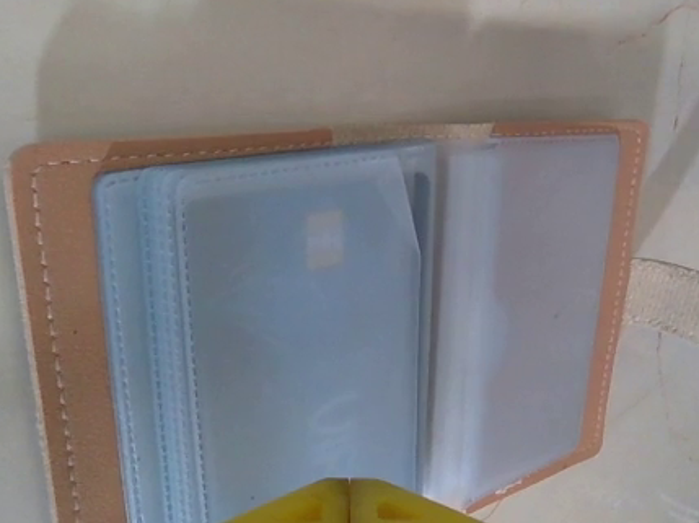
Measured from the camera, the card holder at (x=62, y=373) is 4.0 inches away.
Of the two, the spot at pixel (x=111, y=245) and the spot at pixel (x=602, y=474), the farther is the spot at pixel (x=602, y=474).
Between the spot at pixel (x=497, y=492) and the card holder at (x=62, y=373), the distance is 4.9 inches.
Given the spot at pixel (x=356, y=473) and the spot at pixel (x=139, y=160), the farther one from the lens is the spot at pixel (x=356, y=473).
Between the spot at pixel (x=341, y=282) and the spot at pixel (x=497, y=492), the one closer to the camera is the spot at pixel (x=341, y=282).
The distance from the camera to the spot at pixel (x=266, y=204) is 4.3 inches.
